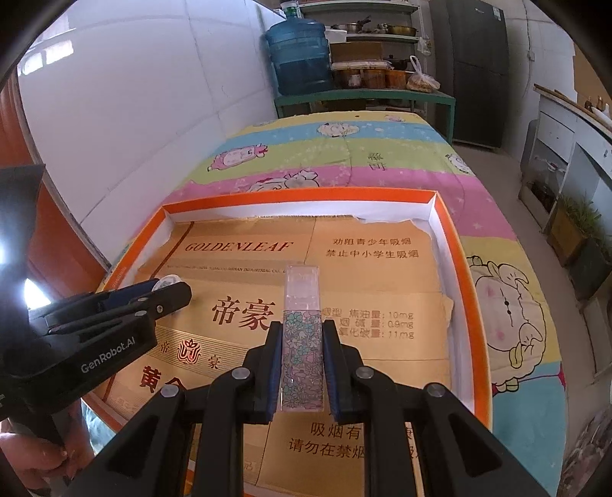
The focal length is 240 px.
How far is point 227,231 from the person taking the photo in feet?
0.76

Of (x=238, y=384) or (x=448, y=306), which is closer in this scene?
(x=238, y=384)

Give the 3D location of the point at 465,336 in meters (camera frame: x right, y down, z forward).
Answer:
(0.095, 0.040, 0.110)

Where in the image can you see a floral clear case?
(301, 344)

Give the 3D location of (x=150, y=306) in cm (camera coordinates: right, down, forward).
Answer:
(-9.4, 2.4, 12.1)

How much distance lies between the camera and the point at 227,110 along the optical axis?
1.709 ft

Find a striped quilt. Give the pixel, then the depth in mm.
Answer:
[382, 152], 310 mm

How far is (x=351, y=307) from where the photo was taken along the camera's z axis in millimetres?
151

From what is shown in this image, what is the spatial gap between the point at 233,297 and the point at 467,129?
2.20m

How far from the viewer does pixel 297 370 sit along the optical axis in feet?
0.32

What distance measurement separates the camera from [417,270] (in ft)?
0.52

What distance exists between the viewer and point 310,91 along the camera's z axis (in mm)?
818

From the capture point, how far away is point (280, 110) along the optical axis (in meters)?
0.87

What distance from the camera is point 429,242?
0.17 metres

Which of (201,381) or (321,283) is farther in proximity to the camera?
(321,283)

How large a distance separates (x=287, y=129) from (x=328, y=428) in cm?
53.1

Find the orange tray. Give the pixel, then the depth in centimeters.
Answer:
(445, 229), 15.4 centimeters

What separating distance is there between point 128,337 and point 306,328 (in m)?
0.09

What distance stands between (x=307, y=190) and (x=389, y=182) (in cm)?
11.3
